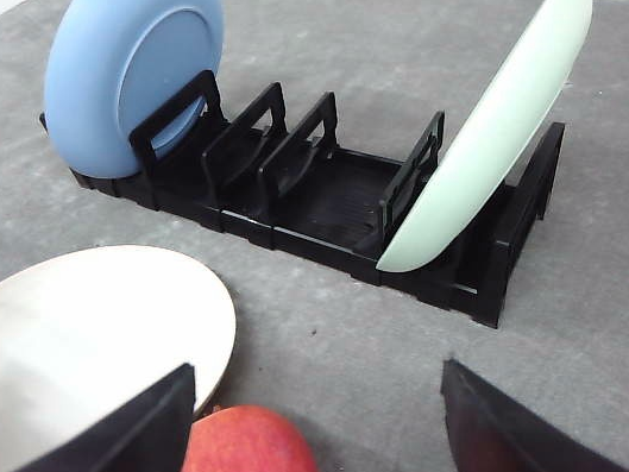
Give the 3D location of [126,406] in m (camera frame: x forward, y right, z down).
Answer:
(0.101, -0.035, 0.032)

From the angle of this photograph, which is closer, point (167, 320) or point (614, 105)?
point (167, 320)

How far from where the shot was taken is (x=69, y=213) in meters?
0.496

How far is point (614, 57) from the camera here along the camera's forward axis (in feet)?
1.746

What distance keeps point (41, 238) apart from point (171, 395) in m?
0.429

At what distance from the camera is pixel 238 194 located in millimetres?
448

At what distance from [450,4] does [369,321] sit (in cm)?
47.0

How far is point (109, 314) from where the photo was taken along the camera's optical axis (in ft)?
1.324

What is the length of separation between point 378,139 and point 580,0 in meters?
0.260

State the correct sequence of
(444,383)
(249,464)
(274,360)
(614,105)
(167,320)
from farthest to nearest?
(614,105) > (167,320) > (274,360) > (249,464) > (444,383)

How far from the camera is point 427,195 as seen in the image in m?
0.251

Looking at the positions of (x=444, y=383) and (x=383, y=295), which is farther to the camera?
(x=383, y=295)

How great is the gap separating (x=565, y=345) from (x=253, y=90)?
16.19 inches

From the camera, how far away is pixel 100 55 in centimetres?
36.2

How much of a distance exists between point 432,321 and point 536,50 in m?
0.184

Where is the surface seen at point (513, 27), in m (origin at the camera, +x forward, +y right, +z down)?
(0.601, 0.219, -0.229)

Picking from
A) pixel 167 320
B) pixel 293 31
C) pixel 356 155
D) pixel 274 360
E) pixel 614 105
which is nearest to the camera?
pixel 274 360

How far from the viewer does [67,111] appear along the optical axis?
379 mm

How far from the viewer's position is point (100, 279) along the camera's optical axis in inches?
16.23

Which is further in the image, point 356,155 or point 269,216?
point 356,155

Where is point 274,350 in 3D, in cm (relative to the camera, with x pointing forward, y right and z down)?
(36.0, -2.7, 7.7)

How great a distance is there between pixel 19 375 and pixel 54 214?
171 millimetres

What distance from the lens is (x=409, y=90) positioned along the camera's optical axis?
548 millimetres
